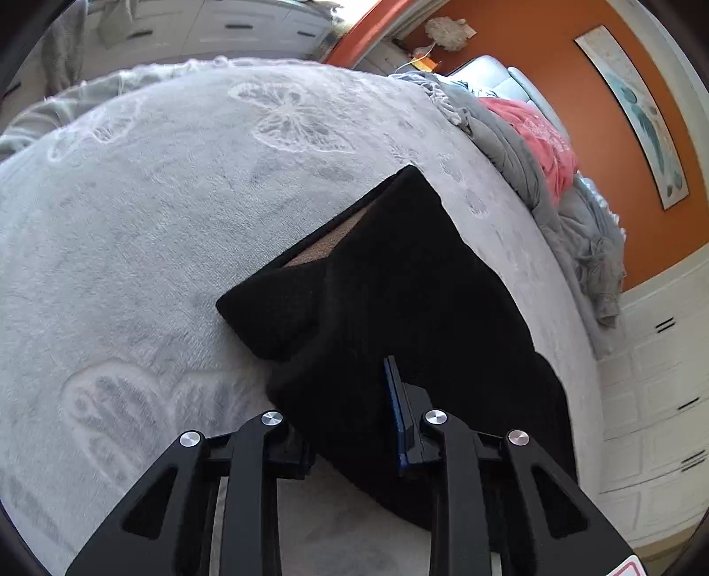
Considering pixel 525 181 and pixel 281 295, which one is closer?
pixel 281 295

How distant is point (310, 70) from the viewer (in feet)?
0.783

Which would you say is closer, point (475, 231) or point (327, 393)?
point (327, 393)

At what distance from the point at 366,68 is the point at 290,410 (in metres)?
1.807

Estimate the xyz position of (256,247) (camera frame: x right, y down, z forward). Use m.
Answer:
(-0.046, -0.024, 0.120)

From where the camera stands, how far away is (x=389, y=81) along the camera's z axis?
433mm

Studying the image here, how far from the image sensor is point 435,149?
35.8 cm

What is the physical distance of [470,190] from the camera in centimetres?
38.1

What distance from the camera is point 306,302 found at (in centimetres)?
10.7

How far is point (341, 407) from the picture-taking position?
9.3cm

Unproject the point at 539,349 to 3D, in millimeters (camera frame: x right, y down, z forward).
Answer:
(267, 75, 335)

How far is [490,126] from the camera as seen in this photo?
2.263 ft

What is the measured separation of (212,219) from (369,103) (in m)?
0.282

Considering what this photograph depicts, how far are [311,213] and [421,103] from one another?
53.5cm

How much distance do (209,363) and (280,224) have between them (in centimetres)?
7.7

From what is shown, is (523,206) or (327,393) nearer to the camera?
(327,393)

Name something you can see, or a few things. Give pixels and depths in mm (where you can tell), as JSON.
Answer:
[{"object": "black pants", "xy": [399, 301]}, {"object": "grey blanket", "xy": [523, 160], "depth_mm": 728}, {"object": "orange wall", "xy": [590, 107]}, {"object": "pink pillow", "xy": [541, 142], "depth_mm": 819}, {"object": "bed", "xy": [146, 231], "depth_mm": 88}]

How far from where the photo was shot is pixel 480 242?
12.05 inches
